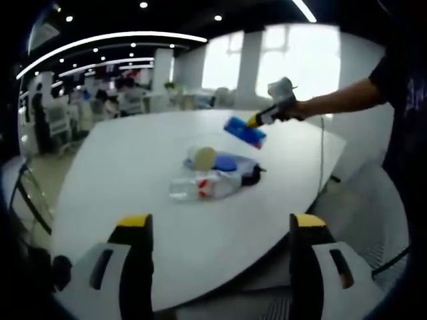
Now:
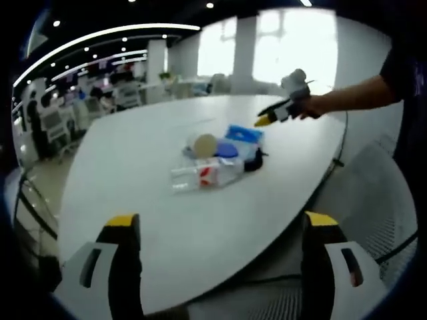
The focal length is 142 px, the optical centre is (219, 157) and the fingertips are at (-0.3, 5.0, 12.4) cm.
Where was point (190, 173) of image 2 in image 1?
[189, 183]
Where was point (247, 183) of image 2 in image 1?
[244, 196]
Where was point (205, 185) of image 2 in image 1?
[202, 196]
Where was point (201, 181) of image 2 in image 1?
[199, 192]
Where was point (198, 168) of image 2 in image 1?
[197, 179]
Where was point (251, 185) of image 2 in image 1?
[248, 199]
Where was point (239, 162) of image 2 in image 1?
[237, 176]
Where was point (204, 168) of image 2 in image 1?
[203, 180]
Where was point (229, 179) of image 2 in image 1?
[227, 191]
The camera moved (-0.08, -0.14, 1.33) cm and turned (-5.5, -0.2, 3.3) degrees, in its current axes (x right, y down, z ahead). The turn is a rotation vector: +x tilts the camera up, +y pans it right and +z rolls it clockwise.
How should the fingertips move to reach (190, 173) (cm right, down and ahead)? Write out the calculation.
Match in image 1: (189, 183)
Lens distortion: small
Without the rotation = (189, 183) rotated by (5.5, 0.2, -3.3) degrees = (191, 171)
Shift in y = 171 - 173 = -2 px, too small to triangulate
Depth by eye ~ 31.1 cm
Right of the camera = (x - centre x) * depth / focal length = (190 - 219) * 31.1 / 142 = -6.4 cm
Down from the camera = (y - centre y) * depth / focal length = (173 - 157) * 31.1 / 142 = 3.5 cm
From the fingertips = (right, down, depth) - fingertips = (-6.4, 3.5, 31.1) - (-0.3, 5.0, 12.4) = (-6.1, -1.5, 18.7) cm
If I closed now, would that point be between the fingertips? no
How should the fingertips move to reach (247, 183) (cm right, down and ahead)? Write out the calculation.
Match in image 1: (244, 196)
Lens distortion: small
Without the rotation = (244, 196) rotated by (5.5, 0.2, -3.3) degrees = (246, 180)
Shift in y = 180 - 183 = -3 px, too small to triangulate
Depth by eye ~ 34.9 cm
Right of the camera ~ 7.0 cm
Down from the camera ~ 6.5 cm
From the fingertips = (right, down, depth) - fingertips = (7.0, 6.5, 34.9) - (-0.3, 5.0, 12.4) = (7.3, 1.5, 22.5) cm
If I closed now, would that point be between the fingertips? no
